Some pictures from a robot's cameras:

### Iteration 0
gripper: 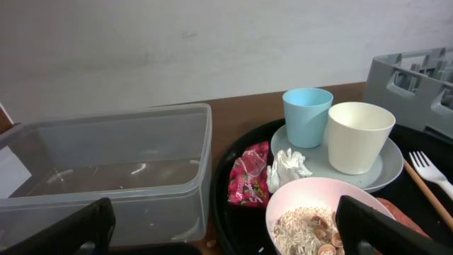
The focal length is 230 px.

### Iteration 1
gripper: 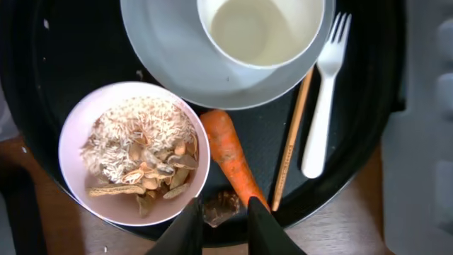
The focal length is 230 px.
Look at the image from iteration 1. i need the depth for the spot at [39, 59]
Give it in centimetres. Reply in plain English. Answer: 21.7 cm, roughly.
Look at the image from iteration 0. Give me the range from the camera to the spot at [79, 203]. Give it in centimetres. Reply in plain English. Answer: Its depth is about 20.4 cm.
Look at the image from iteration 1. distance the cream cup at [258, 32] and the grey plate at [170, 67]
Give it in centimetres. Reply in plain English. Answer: They're about 9.2 cm apart.
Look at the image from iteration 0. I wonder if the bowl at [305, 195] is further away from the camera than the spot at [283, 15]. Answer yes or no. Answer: no
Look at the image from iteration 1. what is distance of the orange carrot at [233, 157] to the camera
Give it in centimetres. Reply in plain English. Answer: Estimated at 21.3 cm.
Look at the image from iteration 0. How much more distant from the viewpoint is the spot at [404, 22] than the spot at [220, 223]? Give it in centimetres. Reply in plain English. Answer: It's 29.4 cm farther away.
